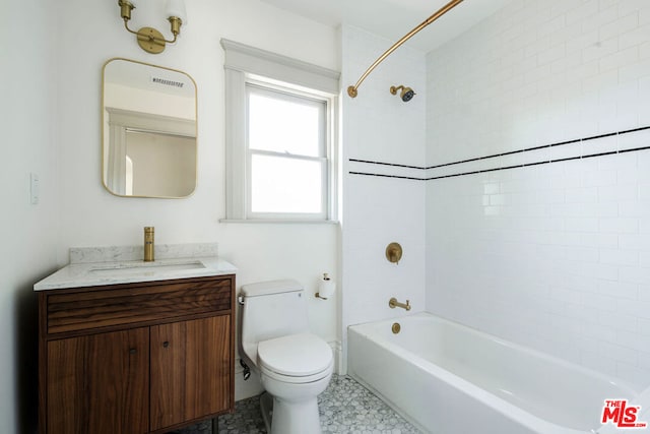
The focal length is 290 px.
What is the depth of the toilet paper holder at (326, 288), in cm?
207.2
